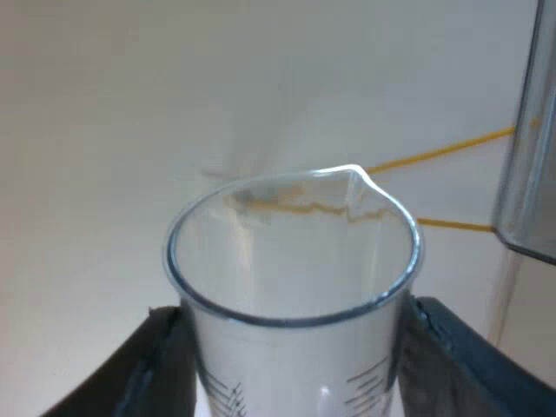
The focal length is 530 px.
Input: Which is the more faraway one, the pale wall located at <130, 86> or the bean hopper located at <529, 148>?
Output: the pale wall
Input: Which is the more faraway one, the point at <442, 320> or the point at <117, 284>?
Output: the point at <117, 284>
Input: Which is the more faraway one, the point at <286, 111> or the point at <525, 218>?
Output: the point at <286, 111>
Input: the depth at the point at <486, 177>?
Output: 92.2 cm
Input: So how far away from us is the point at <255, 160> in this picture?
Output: 88.8 cm
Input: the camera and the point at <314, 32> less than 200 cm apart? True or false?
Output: true
